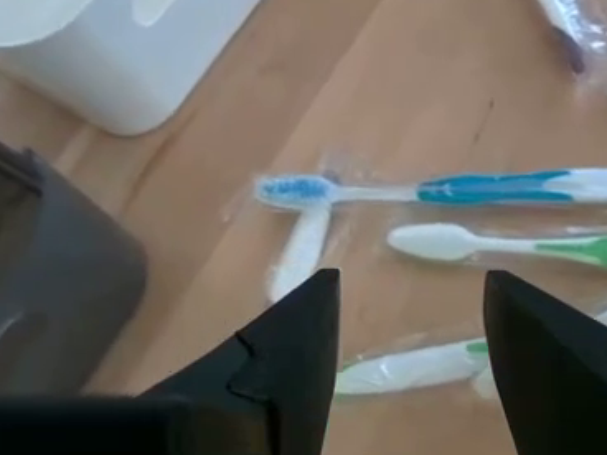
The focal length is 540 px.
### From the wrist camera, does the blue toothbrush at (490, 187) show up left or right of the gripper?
Right for the blue toothbrush at (490, 187).

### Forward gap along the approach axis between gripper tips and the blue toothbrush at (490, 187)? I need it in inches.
Around 4.2 in to go.

